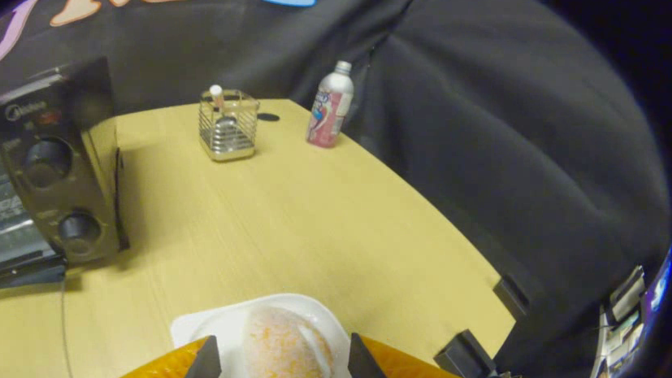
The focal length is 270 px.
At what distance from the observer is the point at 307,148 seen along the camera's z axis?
0.523m

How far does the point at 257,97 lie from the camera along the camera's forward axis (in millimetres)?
704

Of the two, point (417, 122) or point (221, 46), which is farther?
point (417, 122)

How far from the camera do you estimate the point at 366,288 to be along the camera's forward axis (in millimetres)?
268

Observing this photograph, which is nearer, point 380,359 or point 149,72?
point 380,359

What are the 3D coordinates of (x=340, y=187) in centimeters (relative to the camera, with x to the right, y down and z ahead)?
(0.7, -0.3, 43.1)

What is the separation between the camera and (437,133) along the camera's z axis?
73.1cm

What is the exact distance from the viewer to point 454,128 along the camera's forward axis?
68.8cm

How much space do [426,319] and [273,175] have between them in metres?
0.311

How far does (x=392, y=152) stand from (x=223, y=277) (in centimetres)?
74.1

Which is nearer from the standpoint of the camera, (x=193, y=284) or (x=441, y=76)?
(x=193, y=284)

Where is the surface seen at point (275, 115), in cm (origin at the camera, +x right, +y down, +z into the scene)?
(-14.5, -22.4, 65.5)

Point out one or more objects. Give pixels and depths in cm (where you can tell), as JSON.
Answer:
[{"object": "bun", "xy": [288, 373], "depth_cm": 12.5}, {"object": "toaster oven", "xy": [23, 189]}]

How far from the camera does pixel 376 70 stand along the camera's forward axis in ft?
2.677

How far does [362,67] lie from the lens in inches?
32.96

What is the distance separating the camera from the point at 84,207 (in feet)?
0.427

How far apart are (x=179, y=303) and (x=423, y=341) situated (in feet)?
0.826

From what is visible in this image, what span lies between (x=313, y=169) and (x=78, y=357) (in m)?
0.439
